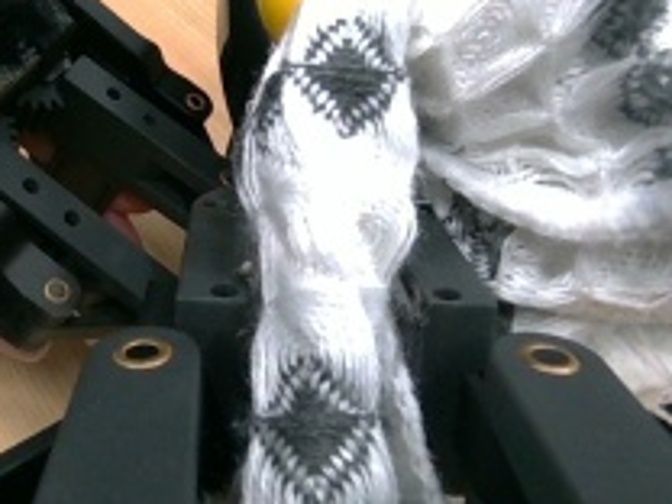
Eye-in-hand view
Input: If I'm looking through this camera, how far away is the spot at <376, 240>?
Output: Around 7.7 centimeters.
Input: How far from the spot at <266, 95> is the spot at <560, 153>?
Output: Best guess: 4.0 centimeters.
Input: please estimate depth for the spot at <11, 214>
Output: It's roughly 12.4 centimeters from the lens.
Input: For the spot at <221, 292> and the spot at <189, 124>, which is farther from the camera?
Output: The spot at <189, 124>, it's more distant.
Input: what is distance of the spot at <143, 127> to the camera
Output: The camera is 15.9 centimeters from the spot at <143, 127>.
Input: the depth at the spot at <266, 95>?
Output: 7.9 centimeters from the camera.
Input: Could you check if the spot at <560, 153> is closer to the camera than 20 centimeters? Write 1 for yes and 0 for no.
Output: 1
